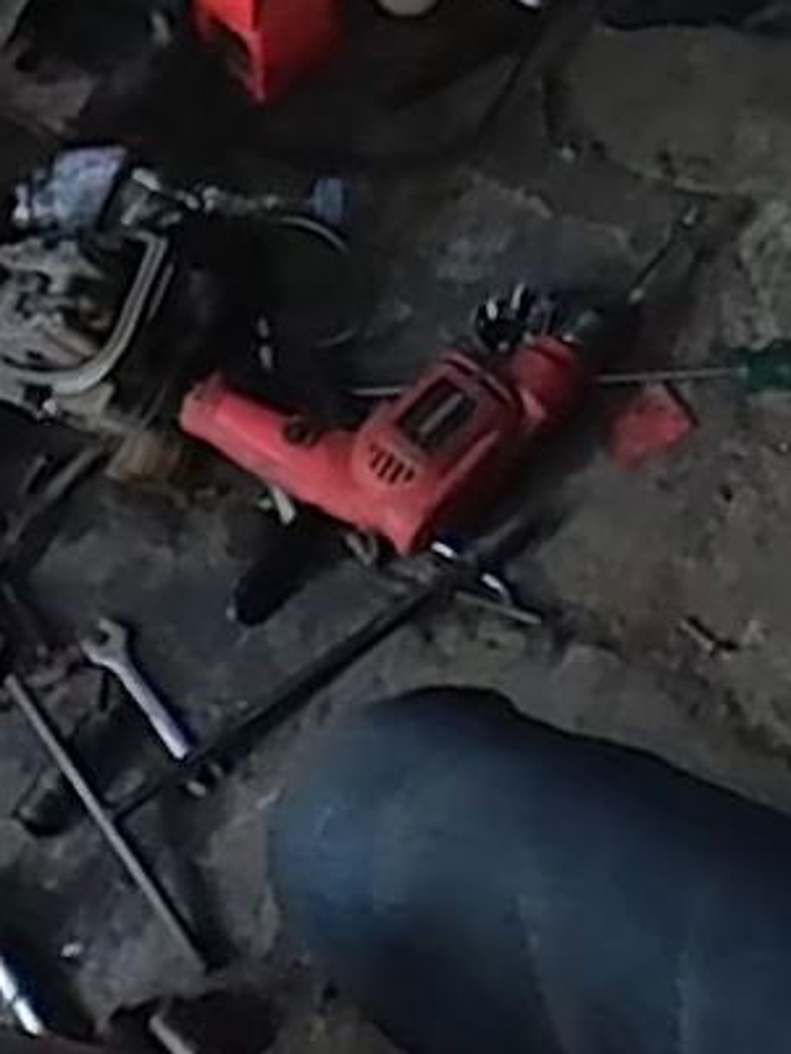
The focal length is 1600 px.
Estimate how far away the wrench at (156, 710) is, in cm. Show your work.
Edges: (93, 626), (213, 782)
Real size across the view ≈ 11.6 cm
Apparent size = √((213 - 93)² + (782 - 626)²) = 197 px
Depth = focal length × real size / apparent size = 1600 × 11.6 / 197 = 94.2 cm
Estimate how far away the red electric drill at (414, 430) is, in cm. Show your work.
Edges: (178, 411), (687, 239)
Real size across the view ≈ 34.6 cm
Apparent size = √((687 - 178)² + (411 - 239)²) = 537 px
Depth = focal length × real size / apparent size = 1600 × 34.6 / 537 = 103.1 cm
